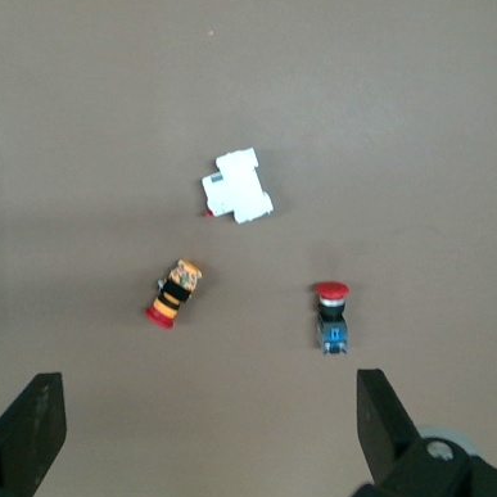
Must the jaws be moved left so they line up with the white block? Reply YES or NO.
NO

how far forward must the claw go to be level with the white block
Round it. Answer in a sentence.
For the fingertips to be even with the white block, the arm must advance 40 cm.

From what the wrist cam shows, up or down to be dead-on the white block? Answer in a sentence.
Pointing the TCP at the white block means moving it in the image up.

